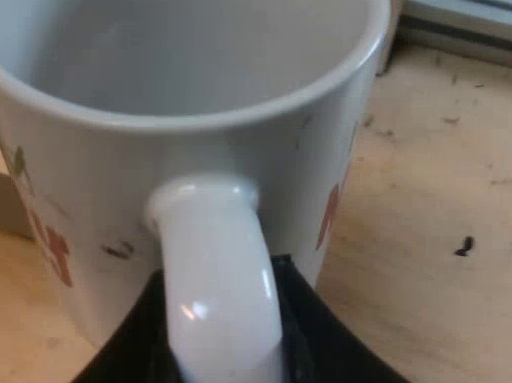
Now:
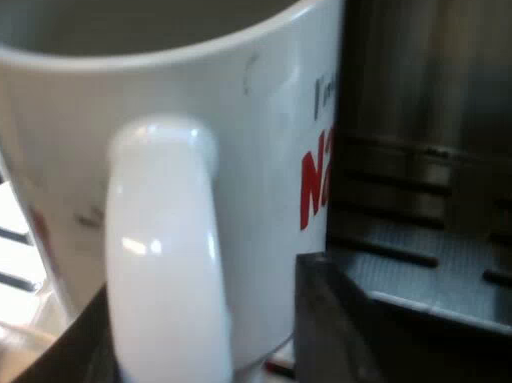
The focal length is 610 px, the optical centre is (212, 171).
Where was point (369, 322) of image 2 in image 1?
on the gripper
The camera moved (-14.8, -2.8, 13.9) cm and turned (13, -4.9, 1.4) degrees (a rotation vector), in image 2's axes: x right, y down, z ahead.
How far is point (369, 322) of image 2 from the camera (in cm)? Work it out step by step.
Same point in image 1: it moves with the camera, so can't triangulate
Depth by eye: about 9.5 cm
